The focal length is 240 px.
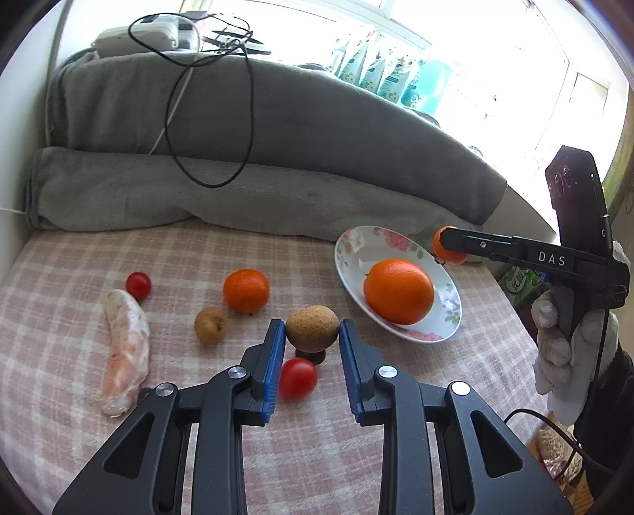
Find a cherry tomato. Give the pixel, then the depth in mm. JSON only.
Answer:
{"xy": [139, 285], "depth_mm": 173}

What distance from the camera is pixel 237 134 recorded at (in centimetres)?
24.8

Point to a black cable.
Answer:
(166,119)

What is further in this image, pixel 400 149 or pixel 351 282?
pixel 400 149

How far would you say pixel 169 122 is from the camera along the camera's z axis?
21.2cm

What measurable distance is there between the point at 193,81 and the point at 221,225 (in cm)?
17.8

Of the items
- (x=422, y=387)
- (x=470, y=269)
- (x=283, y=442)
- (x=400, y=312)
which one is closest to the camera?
(x=422, y=387)

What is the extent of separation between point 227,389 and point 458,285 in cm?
40.7

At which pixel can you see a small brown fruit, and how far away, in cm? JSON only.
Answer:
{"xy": [210, 325], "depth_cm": 16.7}

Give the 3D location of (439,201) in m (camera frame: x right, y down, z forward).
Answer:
(0.228, -0.111, 0.386)

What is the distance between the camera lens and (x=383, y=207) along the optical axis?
1.109ft

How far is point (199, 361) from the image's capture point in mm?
165

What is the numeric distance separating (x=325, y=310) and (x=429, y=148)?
1.049ft

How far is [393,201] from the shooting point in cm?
34.1

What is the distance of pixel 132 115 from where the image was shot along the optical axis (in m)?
0.189

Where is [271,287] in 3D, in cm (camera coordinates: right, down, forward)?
(-4.2, 2.4, 24.4)

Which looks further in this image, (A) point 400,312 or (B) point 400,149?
(B) point 400,149

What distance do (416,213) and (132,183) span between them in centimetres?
39.8

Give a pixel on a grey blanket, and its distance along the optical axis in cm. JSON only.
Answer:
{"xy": [277, 131], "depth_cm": 25.8}

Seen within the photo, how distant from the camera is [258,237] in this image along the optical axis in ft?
0.950

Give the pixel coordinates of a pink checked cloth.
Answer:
(79,246)

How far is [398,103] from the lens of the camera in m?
0.589

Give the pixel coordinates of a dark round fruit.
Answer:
(311, 355)
